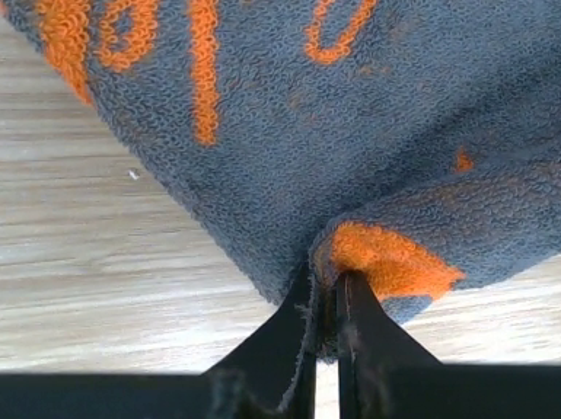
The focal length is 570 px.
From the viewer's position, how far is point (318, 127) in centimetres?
13.4

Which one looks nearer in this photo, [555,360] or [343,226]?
[343,226]

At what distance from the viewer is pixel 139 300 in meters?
0.164

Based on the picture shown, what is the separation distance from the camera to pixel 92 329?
165 mm

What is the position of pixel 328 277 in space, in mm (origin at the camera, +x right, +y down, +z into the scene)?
(11, 16, 132)

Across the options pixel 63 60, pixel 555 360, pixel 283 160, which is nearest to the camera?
pixel 63 60

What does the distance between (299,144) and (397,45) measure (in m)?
0.033

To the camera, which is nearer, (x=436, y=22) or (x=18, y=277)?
(x=436, y=22)

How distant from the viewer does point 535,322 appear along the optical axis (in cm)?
21.0

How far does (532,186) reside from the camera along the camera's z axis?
0.126m

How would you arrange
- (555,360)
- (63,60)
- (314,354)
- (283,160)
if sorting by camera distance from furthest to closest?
(555,360) > (283,160) > (63,60) > (314,354)

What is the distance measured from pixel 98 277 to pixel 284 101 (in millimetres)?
71

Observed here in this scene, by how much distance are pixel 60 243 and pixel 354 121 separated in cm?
8.0

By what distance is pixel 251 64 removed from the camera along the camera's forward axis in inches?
4.86

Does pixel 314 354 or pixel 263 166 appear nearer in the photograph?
pixel 314 354

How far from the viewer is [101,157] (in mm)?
143

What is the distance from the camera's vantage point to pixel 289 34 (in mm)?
123

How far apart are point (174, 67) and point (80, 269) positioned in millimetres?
66

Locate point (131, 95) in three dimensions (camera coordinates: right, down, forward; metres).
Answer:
(-0.030, -0.023, 0.119)

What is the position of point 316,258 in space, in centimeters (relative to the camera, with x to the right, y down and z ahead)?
(0.9, 1.1, 13.5)

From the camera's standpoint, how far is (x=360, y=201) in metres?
0.144

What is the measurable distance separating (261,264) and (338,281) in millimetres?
25

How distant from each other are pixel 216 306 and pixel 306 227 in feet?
0.146
